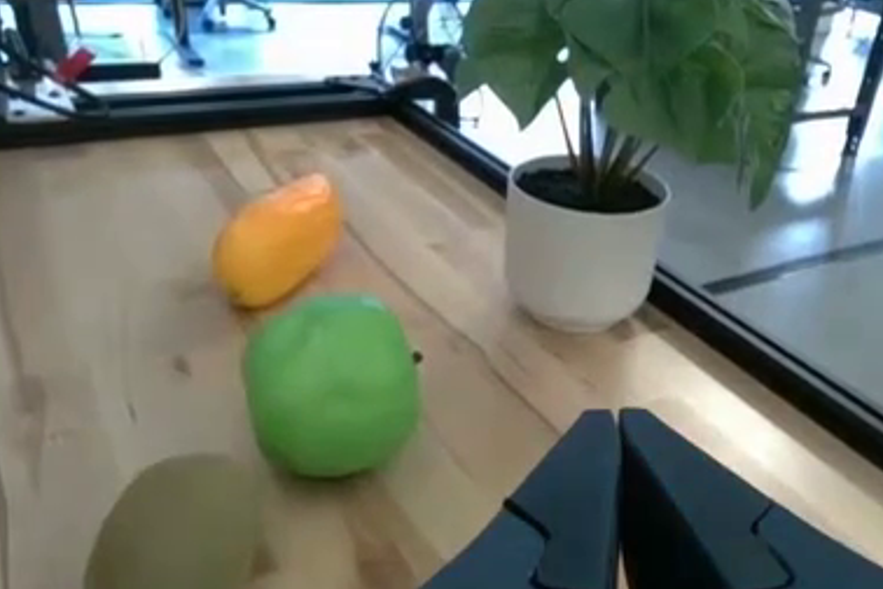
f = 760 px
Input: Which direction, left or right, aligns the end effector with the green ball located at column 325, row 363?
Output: left
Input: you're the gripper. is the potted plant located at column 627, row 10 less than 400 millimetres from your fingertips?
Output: yes
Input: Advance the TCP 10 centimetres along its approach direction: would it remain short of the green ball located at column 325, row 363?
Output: yes
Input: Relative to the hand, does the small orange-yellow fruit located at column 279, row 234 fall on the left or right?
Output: left
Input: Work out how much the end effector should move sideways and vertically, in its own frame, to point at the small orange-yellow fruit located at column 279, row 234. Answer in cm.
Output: 17.3 to the left, 5.3 down
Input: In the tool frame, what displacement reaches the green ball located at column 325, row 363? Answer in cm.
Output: 10.2 to the left, 6.5 down, 17.8 forward
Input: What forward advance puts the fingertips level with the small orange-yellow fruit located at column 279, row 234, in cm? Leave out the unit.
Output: 33.5
